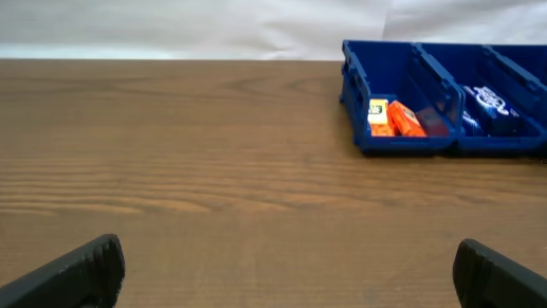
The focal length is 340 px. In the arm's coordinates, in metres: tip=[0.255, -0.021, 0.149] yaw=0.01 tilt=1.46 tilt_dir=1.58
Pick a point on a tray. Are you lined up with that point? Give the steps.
Tray: pixel (458, 100)
Where the gripper would land if it went straight down: below the picture
Error right in the picture ≈ 0.168 m
Error up in the picture ≈ 0.260 m
Picture right, in the arm's axes = (cos(yaw), sin(yaw)) = (cos(0.01), sin(0.01)) = (1.000, 0.010)
Picture up, in the arm's axes = (-sin(yaw), cos(yaw)) = (-0.010, 1.000)
Move = error right * picture right + error up * picture up = 0.168 * (1.000, 0.010) + 0.260 * (-0.010, 1.000) = (0.165, 0.262) m
New position = tip + move = (0.255, -0.021) + (0.165, 0.262) = (0.420, 0.241) m
Distance to move = sqrt(0.165^2 + 0.262^2) = 0.310 m
Lined up (within 0.02 m)? 0.310 >= 0.02, so no
